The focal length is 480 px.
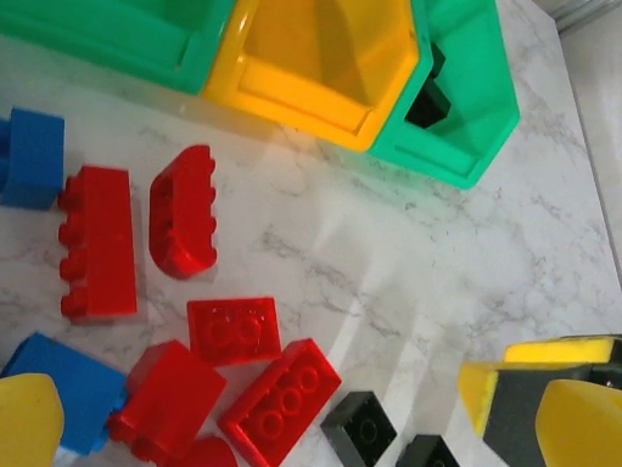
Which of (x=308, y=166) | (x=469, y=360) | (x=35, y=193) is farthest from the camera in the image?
(x=469, y=360)

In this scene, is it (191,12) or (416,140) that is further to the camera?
(416,140)

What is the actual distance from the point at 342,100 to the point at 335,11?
108 millimetres

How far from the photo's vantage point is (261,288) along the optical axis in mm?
272

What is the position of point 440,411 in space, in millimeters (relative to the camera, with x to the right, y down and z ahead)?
(92, 128, 339)

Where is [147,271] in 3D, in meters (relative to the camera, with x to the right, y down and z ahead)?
(-0.081, 0.019, 0.232)

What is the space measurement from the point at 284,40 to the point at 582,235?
460mm

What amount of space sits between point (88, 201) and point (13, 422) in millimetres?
129

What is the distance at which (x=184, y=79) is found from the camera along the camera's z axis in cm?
23.8

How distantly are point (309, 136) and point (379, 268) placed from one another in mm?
104

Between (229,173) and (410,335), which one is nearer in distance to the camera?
(229,173)

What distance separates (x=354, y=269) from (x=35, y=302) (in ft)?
0.64

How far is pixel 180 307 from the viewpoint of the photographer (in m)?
0.24

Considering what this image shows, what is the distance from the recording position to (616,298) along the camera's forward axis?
2.006 feet

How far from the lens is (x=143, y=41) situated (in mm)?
223

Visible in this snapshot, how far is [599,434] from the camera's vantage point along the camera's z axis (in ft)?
0.25

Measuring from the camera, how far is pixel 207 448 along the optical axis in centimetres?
21.4

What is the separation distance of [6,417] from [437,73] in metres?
0.40

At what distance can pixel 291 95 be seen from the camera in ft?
0.90

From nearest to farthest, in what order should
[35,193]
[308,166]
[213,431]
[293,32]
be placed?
1. [35,193]
2. [213,431]
3. [308,166]
4. [293,32]

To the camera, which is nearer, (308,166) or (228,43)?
(228,43)

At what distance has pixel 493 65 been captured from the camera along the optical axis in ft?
1.28

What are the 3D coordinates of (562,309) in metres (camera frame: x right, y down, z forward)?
(0.265, 0.080, 0.506)
